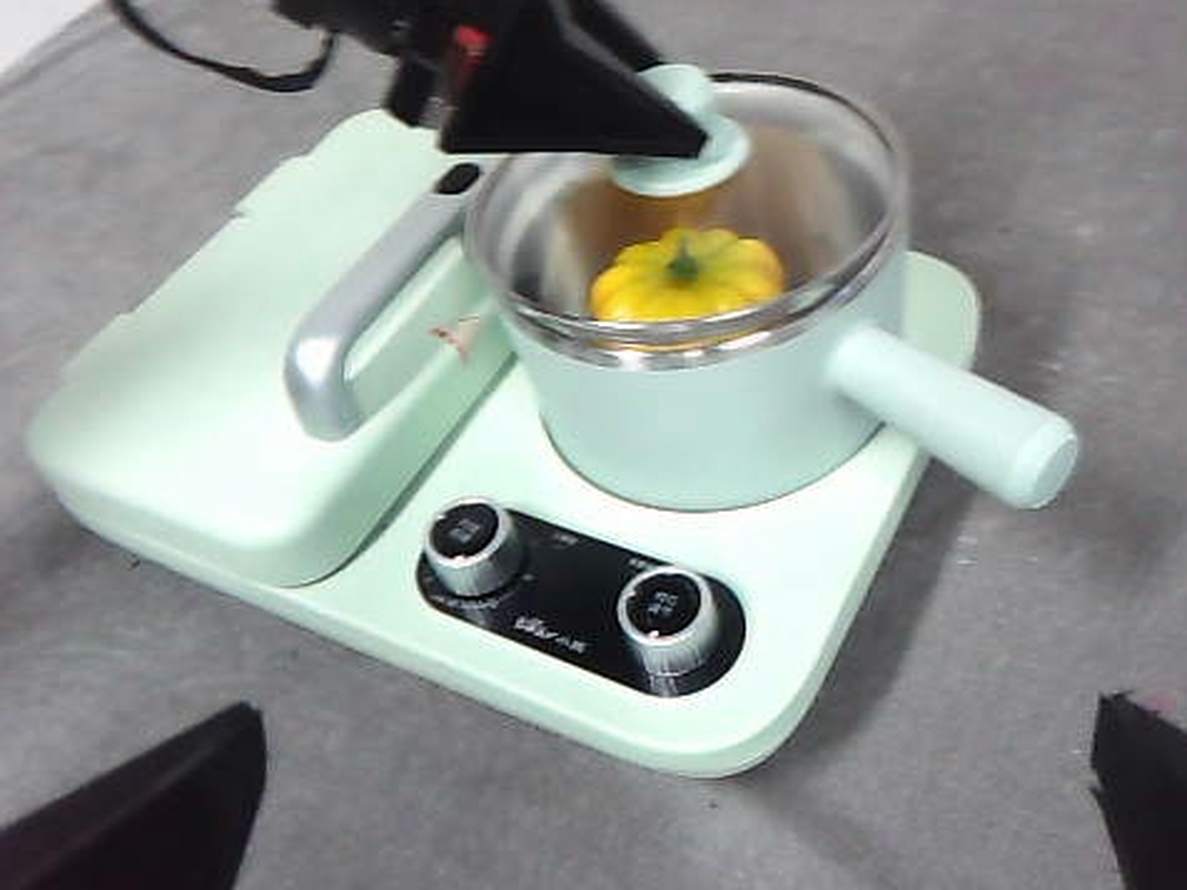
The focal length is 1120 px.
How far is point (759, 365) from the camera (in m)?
0.370
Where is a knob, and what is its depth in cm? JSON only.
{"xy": [472, 539], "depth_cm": 41.2}
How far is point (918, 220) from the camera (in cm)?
59.2
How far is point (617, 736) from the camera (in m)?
0.375
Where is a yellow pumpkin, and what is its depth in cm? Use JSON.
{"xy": [689, 272], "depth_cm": 44.0}
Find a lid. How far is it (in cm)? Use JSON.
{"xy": [834, 170], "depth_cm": 41.8}
